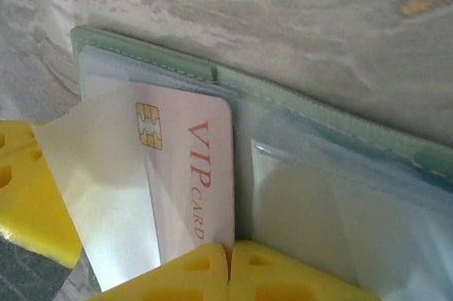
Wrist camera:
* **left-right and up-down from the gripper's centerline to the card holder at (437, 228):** right: 3 centimeters / up: 3 centimeters
